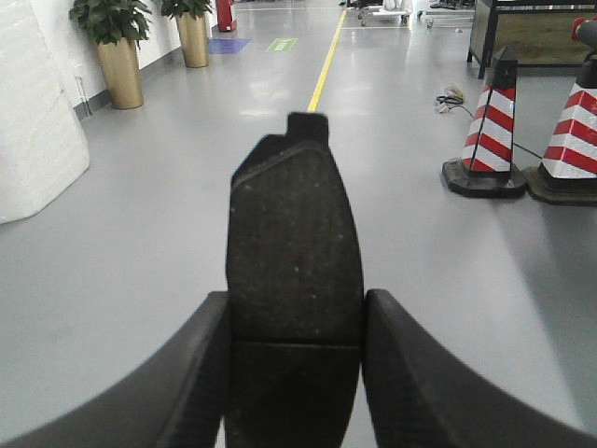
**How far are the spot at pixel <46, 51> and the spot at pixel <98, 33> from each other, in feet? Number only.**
3.4

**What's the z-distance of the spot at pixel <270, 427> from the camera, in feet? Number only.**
0.4

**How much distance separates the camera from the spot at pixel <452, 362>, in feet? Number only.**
0.3

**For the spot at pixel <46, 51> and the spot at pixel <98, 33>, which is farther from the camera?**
spot at pixel <98, 33>

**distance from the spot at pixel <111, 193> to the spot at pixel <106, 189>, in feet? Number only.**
0.3

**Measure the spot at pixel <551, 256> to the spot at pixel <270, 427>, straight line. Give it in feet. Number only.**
6.6

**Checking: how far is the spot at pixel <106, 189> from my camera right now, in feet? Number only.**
8.2

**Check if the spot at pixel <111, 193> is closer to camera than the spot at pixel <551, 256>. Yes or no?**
no

